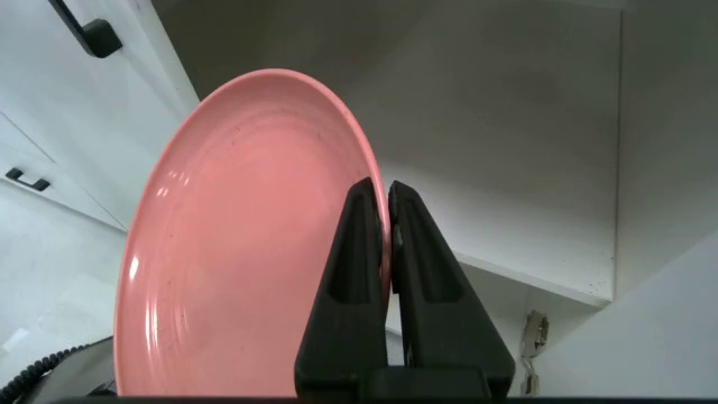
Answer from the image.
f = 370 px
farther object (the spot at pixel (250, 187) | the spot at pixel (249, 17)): the spot at pixel (249, 17)
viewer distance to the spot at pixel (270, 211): 0.168 m
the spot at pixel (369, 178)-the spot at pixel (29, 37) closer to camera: the spot at pixel (369, 178)
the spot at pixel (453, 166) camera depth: 0.392 m
